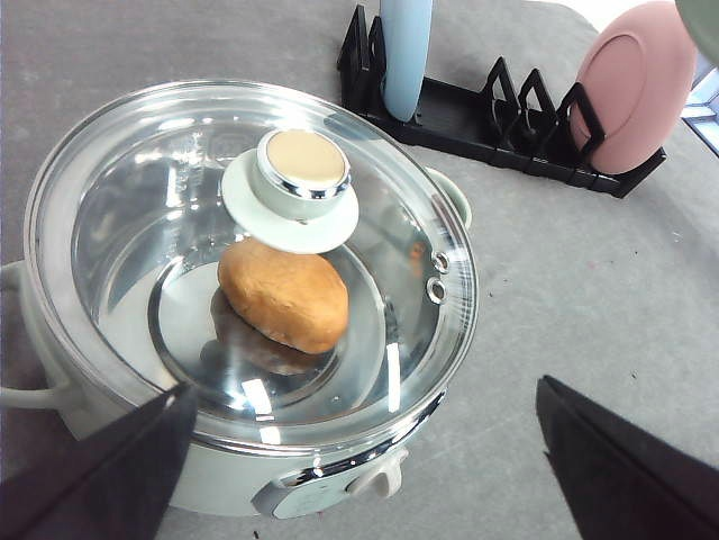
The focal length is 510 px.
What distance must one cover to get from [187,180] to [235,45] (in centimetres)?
33.5

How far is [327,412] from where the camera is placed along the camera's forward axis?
33.8 centimetres

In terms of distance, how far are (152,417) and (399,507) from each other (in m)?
0.301

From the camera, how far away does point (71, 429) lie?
0.961 ft

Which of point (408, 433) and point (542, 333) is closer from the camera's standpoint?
point (408, 433)

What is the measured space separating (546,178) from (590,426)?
2.008 ft

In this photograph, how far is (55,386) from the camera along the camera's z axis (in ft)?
0.737

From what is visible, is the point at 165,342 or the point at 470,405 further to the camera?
the point at 470,405

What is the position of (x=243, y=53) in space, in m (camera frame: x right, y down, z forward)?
(-0.152, -0.250, 0.595)

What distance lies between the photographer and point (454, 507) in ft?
1.239

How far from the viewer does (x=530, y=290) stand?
0.535 metres

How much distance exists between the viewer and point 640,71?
57.5 cm

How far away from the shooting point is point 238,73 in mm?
571

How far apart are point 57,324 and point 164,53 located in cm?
42.4

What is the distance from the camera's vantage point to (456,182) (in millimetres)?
596

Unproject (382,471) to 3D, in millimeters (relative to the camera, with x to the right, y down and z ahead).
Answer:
(4, 106, 268)

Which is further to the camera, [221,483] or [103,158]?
[103,158]
